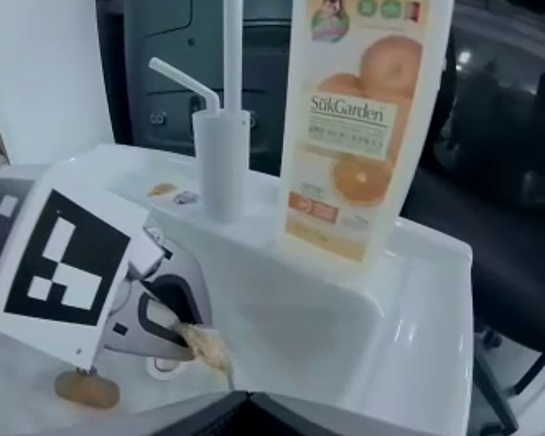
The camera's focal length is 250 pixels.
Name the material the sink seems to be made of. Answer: Glazed white ceramic
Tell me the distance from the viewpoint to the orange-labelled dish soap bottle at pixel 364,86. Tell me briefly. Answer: Around 14.3 centimetres.
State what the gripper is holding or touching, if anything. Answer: The gripper doesn't appear to be clearly holding anything, though a frayed, tan bit is near its fingertips.
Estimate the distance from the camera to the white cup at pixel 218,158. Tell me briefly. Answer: Around 24.3 centimetres.
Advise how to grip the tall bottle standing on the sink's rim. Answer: Grip its sides firmly, keeping it upright
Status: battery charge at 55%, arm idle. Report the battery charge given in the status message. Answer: 55%
